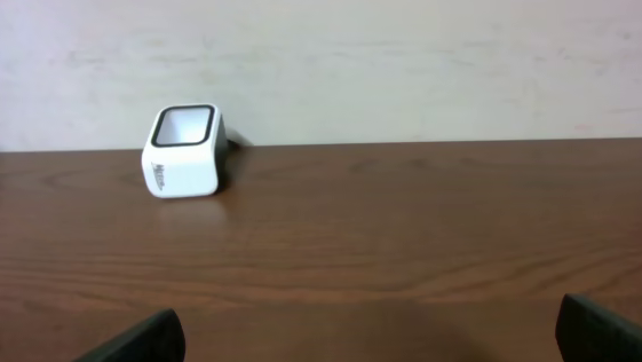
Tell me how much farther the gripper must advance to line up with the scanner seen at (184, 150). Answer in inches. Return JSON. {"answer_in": 14.2}
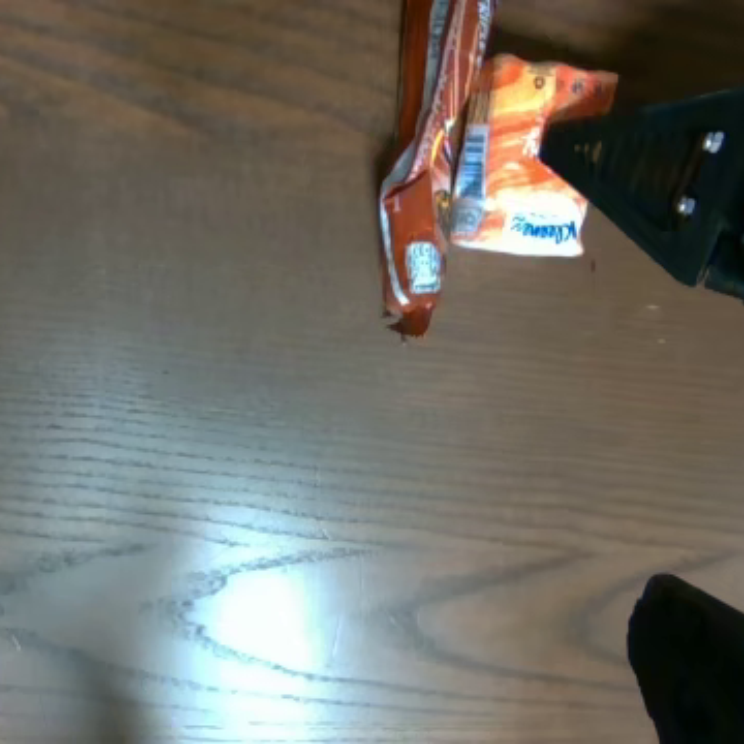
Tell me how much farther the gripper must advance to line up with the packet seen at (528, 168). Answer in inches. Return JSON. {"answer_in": 7.9}
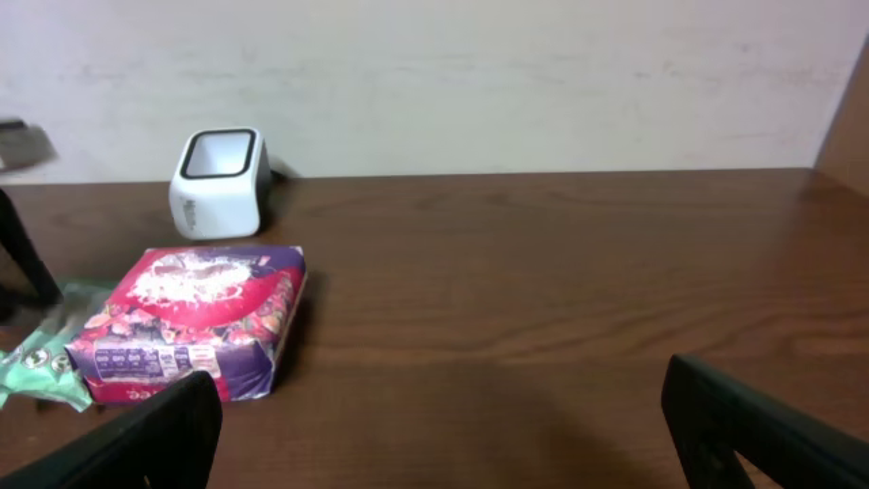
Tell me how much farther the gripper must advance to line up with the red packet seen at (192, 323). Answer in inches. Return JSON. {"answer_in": 6.2}
